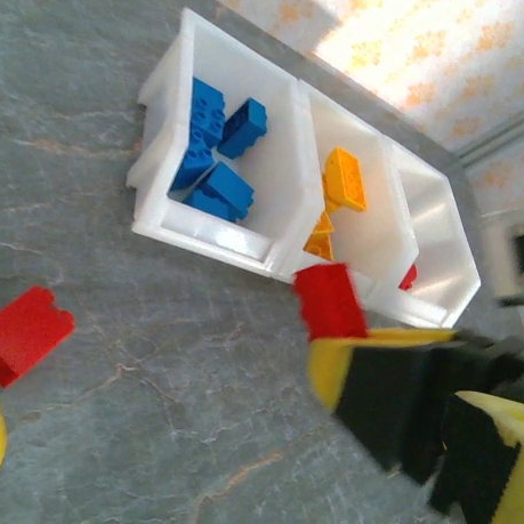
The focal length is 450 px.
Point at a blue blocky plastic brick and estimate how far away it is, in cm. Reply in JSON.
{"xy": [244, 127], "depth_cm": 39.0}
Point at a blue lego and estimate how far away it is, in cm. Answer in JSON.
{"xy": [195, 163], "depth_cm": 33.7}
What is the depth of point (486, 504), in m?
0.08
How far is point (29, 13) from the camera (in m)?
0.36
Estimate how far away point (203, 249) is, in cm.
31.9
